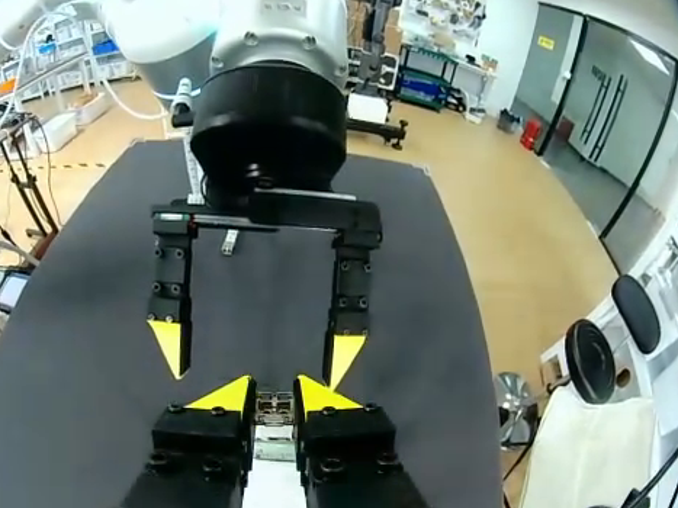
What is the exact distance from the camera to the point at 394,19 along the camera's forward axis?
257.2 centimetres

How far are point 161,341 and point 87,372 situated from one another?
213 mm

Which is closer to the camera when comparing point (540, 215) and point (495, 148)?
point (540, 215)

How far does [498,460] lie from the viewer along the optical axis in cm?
26.5

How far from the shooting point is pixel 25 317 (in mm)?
247

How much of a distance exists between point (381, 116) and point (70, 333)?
2.31m

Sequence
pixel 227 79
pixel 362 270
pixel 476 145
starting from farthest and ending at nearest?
pixel 476 145
pixel 362 270
pixel 227 79

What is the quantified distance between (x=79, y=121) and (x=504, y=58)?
518.6 cm

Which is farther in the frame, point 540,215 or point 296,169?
point 540,215

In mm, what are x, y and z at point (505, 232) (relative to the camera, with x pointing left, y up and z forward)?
(-1164, 154, 1896)

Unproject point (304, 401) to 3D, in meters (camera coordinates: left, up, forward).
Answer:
(0.010, -0.048, 0.092)

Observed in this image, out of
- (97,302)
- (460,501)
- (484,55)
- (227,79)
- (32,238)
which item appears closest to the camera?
(227,79)

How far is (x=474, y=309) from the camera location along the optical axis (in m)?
0.41

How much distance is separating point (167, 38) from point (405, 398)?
424 millimetres

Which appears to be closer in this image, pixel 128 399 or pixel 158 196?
pixel 128 399

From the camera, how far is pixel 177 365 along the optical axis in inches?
5.96

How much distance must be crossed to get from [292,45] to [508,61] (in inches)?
184.06

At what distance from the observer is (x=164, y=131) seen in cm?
203.8

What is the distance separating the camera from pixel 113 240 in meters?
0.37

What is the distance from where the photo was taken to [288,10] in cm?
14.0

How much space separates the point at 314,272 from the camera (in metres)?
0.40

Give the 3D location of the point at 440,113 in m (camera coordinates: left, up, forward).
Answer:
(-1.263, 1.651, 3.250)

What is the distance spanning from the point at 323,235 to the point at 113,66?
4.50 m
